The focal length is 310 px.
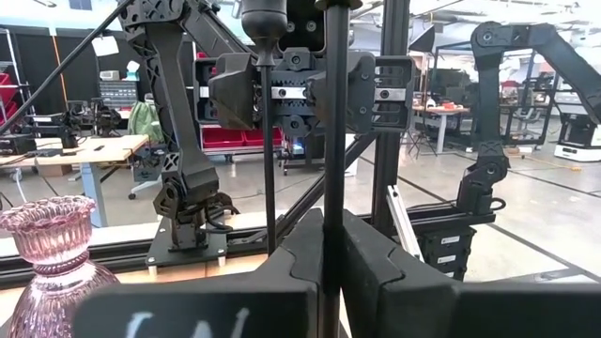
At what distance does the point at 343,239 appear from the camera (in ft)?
0.289

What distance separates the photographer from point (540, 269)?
1864 millimetres

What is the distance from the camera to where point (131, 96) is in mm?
4338

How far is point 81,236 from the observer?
0.537 ft

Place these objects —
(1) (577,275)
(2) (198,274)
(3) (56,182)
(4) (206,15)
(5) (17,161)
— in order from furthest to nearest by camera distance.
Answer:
(3) (56,182) → (1) (577,275) → (5) (17,161) → (2) (198,274) → (4) (206,15)

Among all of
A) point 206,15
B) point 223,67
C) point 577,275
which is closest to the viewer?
point 223,67

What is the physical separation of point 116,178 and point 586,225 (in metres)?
4.940

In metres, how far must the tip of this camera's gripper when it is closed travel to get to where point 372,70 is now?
0.145

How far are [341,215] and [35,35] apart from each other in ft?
18.331

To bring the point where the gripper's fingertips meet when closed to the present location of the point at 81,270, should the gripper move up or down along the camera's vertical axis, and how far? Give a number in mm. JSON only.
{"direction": "down", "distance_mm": 37}

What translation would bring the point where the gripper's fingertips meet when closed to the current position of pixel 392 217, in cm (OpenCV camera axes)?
(15.8, 6.7, 46.1)

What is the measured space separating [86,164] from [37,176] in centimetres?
170.4

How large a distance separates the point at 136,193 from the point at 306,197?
334.9cm

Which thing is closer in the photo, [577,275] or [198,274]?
[198,274]

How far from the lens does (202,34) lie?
394 millimetres

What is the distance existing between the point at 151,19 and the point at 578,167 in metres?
5.444

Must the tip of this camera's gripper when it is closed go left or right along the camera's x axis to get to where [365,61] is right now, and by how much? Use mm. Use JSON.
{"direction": "right", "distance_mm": 34}

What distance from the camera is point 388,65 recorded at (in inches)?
8.70

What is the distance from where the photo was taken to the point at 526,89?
437.5 cm

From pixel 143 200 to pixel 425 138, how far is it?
13.494 ft

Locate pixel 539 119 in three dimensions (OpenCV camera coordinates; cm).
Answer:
(353.9, -77.9, 450.3)

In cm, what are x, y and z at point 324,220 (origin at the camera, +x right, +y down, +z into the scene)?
(0.6, 1.5, 9.2)

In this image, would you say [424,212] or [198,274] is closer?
[198,274]

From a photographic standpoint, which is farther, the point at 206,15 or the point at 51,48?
the point at 51,48

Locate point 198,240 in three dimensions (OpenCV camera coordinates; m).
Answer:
(-0.182, 0.120, 0.527)

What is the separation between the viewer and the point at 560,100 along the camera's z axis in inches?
171.10

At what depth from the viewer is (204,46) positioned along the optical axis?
39.4 cm
